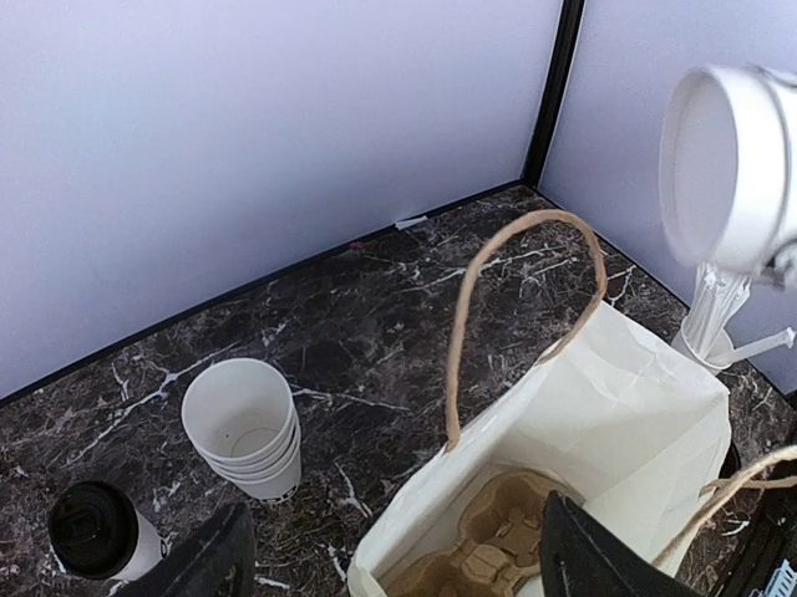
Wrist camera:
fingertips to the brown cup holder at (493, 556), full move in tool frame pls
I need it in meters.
Right: 0.091 m, down: 0.256 m and forward: 0.145 m.
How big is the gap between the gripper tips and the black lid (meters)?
0.315 m.
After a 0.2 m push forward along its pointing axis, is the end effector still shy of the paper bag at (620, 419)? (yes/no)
No.
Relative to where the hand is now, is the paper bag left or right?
Right.
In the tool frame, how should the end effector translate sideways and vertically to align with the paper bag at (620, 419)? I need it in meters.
Right: 0.157 m and down: 0.093 m.
